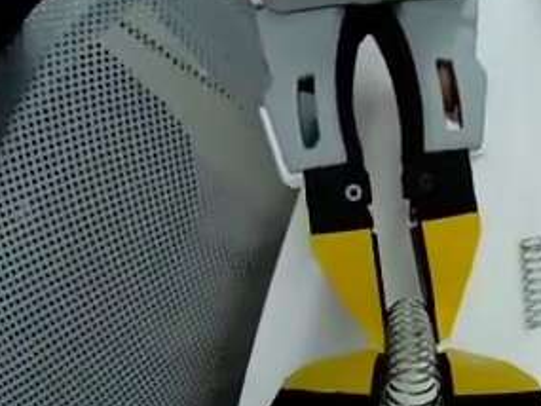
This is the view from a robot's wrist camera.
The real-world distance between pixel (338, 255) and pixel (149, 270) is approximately 11.9 cm.
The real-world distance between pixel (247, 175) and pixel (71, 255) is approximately 12.4 cm.
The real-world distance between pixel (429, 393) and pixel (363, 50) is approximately 25.6 cm.
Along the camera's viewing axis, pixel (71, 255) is 17.4 cm out.
